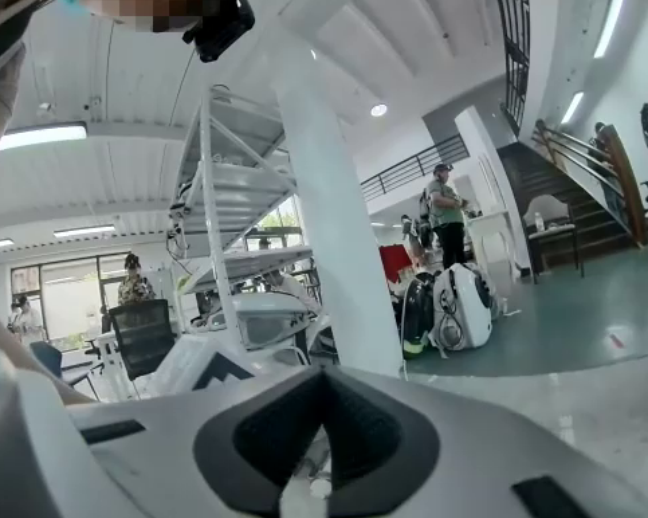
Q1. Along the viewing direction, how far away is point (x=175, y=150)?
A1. Roughly 199.1 centimeters

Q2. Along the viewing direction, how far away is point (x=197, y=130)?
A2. Roughly 88.1 centimeters

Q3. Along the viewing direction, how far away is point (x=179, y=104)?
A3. Roughly 139.6 centimeters

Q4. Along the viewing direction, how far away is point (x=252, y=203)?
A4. Roughly 122.9 centimeters

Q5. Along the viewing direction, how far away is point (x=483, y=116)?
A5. Roughly 373.0 centimeters

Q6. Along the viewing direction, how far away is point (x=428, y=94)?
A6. Roughly 433.5 centimeters

